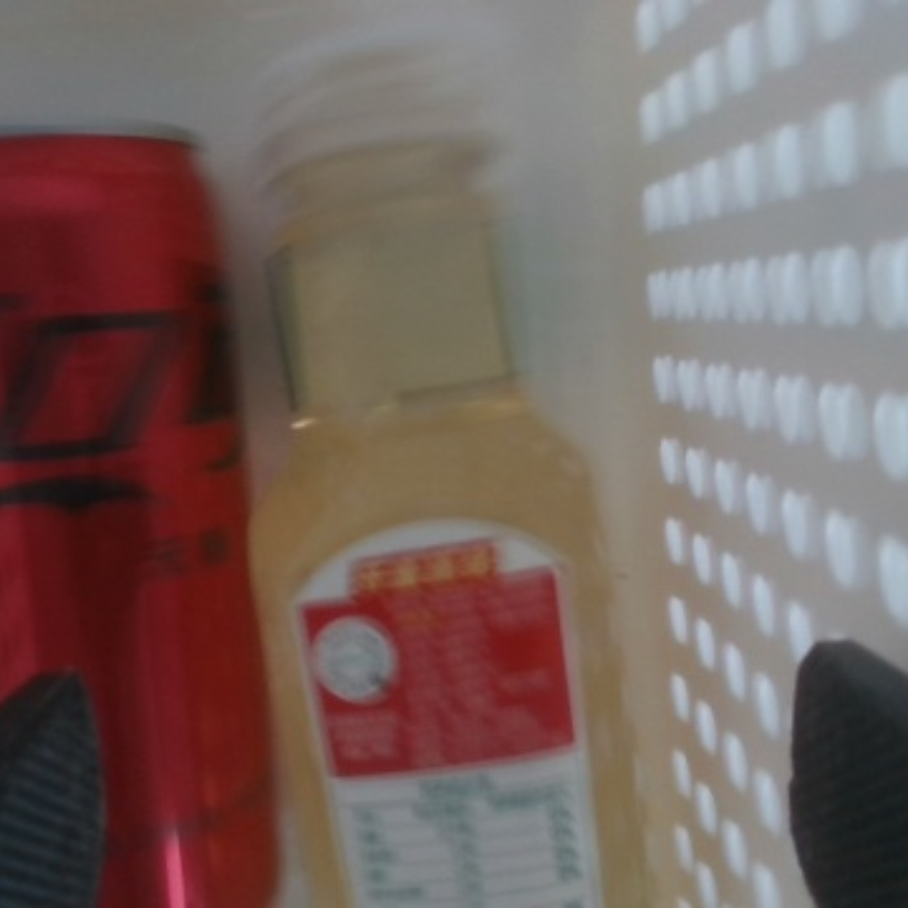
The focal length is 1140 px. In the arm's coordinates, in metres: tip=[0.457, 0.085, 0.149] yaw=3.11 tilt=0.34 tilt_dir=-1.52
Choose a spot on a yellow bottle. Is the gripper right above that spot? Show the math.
Yellow bottle: pixel (430, 629)
Spot straight below the gripper: (463, 630)
Error right in the picture ≈ -0.005 m
Error up in the picture ≈ 0.000 m
Picture right, in the arm's axes = (cos(yaw), sin(yaw)) = (cos(3.11), sin(3.11)) = (-1.000, 0.032)
Picture up, in the arm's axes = (-sin(yaw), cos(yaw)) = (-0.032, -1.000)
Move = error right × picture right + error up × picture up = -0.005 × (-1.000, 0.032) + 0.000 × (-0.032, -1.000) = (0.005, 0.000) m
Goal = tip + move = (0.457, 0.085) + (0.005, 0.000) = (0.462, 0.085) m
Distance to move = √(0.005² + 0.000²) = 0.005 m
Lined up (within 0.02 m)? 0.005 < 0.02, so yes
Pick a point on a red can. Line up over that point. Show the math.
Red can: pixel (64, 480)
Spot straight below the gripper: (463, 630)
Error right in the picture ≈ -0.059 m
Error up in the picture ≈ 0.025 m
Picture right, in the arm's axes = (cos(yaw), sin(yaw)) = (cos(3.11), sin(3.11)) = (-1.000, 0.032)
Picture up, in the arm's axes = (-sin(yaw), cos(yaw)) = (-0.032, -1.000)
Move = error right × picture right + error up × picture up = -0.059 × (-1.000, 0.032) + 0.025 × (-0.032, -1.000) = (0.058, -0.027) m
Goal = tip + move = (0.457, 0.085) + (0.058, -0.027) = (0.515, 0.058) m
Distance to move = √(0.058² + (-0.027)²) = 0.064 m
Lined up before moving (within 0.02 m)? 0.064 ≥ 0.02, so no
